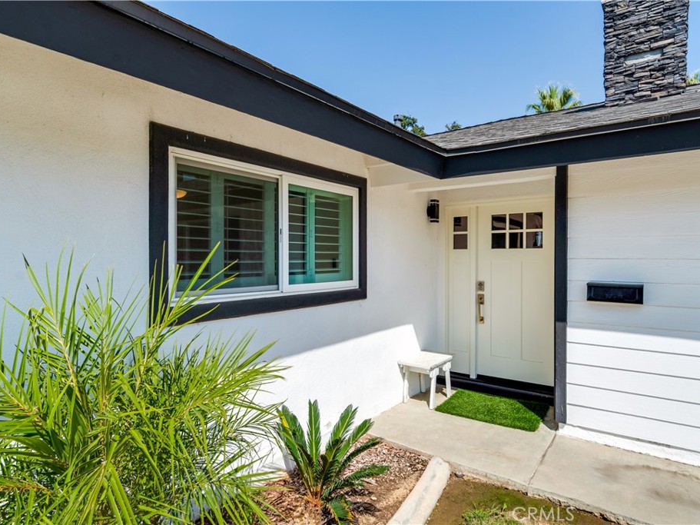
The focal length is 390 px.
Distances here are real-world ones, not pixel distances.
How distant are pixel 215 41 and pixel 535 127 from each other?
411 centimetres

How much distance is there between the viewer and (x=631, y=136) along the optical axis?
10.7ft

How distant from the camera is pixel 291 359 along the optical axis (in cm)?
333

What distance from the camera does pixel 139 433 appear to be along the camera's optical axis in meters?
1.40

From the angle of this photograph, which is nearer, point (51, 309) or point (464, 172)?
point (51, 309)

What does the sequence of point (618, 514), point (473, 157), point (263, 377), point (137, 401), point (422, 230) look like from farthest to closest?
1. point (422, 230)
2. point (473, 157)
3. point (618, 514)
4. point (263, 377)
5. point (137, 401)

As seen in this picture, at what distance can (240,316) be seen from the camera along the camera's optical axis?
114 inches

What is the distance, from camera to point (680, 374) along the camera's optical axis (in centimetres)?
357

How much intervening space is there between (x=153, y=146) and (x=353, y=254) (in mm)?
2282

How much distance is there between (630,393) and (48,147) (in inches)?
195

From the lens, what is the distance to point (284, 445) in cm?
294

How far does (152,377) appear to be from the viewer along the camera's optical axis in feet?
5.85

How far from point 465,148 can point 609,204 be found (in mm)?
1466

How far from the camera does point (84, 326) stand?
2029 millimetres

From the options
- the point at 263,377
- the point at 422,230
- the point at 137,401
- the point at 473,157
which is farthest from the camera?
the point at 422,230

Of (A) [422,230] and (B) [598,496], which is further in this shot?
(A) [422,230]

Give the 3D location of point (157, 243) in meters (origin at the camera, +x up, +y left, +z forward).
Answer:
(0.12, 1.23, 2.44)

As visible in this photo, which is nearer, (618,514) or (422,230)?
(618,514)

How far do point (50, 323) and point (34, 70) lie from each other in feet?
4.45

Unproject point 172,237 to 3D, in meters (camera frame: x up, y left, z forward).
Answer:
(0.17, 1.20, 2.58)

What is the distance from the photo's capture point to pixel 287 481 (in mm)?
3069

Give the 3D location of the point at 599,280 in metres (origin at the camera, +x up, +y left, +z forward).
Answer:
(-0.17, -2.44, 3.91)

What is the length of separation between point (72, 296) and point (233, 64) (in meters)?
1.56
